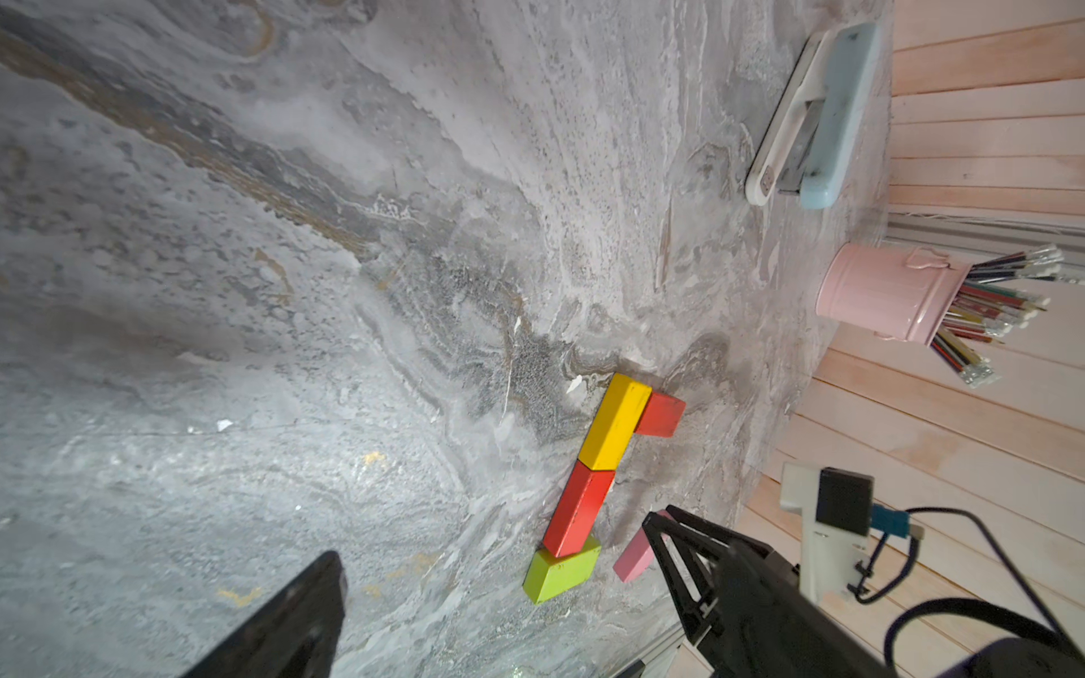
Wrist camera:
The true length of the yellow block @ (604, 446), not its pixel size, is 59 mm.
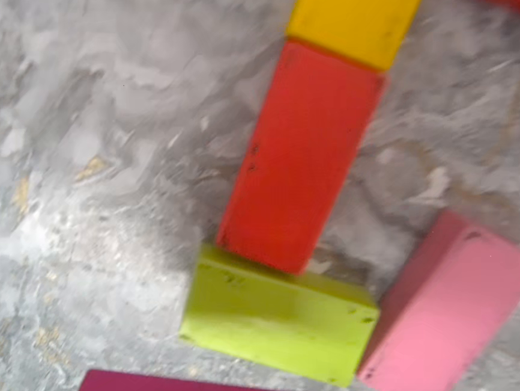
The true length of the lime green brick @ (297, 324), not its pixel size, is 61 mm.
